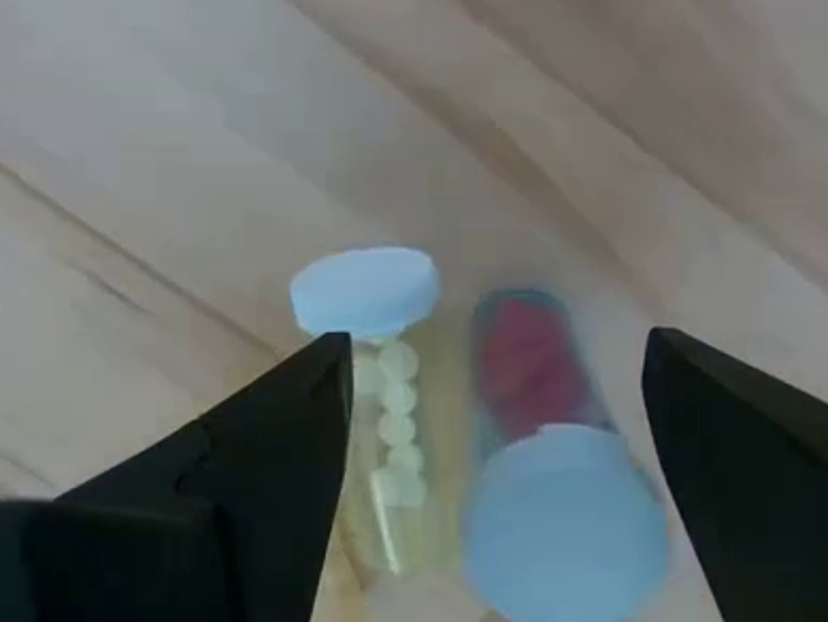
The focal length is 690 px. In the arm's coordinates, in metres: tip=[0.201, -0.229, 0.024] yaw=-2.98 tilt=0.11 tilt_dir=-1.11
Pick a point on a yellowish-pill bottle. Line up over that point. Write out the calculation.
Yellowish-pill bottle: pixel (382, 399)
Going straight down, the gripper lands at: (499, 359)
Error right in the image ≈ -0.022 m
Error up in the image ≈ -0.021 m
Image right, in the arm's axes = (cos(yaw), sin(yaw)) = (cos(-2.98), sin(-2.98)) = (-0.987, -0.161)
Image up, in the arm's axes = (-sin(yaw), cos(yaw)) = (0.161, -0.987)
Move = error right × image right + error up × image up = -0.022 × (-0.987, -0.161) + (-0.021) × (0.161, -0.987) = (0.018, 0.024) m
Goal = tip + move = (0.201, -0.229) + (0.018, 0.024) = (0.219, -0.205) m
Length of the move = √(0.018² + 0.024²) = 0.030 m
Lined up to begin with (within 0.02 m)? 0.030 ≥ 0.02, so no
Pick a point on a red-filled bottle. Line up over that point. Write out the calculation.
Red-filled bottle: pixel (531, 388)
Going straight down, the gripper lands at: (499, 359)
Error right in the image ≈ 0.004 m
Error up in the image ≈ -0.004 m
Image right, in the arm's axes = (cos(yaw), sin(yaw)) = (cos(-2.98), sin(-2.98)) = (-0.987, -0.161)
Image up, in the arm's axes = (-sin(yaw), cos(yaw)) = (0.161, -0.987)
Move = error right × image right + error up × image up = 0.004 × (-0.987, -0.161) + (-0.004) × (0.161, -0.987) = (-0.005, 0.003) m
Goal = tip + move = (0.201, -0.229) + (-0.005, 0.003) = (0.196, -0.226) m
Length of the move = √((-0.005)² + 0.003²) = 0.006 m
Lined up to begin with (within 0.02 m)? 0.006 < 0.02, so yes
